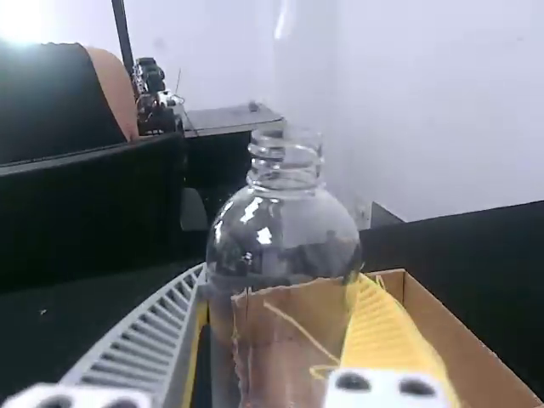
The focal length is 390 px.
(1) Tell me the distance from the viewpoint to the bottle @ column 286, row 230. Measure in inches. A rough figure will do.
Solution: 4
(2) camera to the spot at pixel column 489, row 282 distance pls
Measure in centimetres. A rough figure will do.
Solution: 41
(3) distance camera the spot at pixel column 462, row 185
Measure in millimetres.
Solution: 1013
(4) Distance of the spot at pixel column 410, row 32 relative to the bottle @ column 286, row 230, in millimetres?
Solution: 1221
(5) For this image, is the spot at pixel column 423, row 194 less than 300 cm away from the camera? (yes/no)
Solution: Yes.
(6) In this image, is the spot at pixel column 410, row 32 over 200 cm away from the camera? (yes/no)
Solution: No.
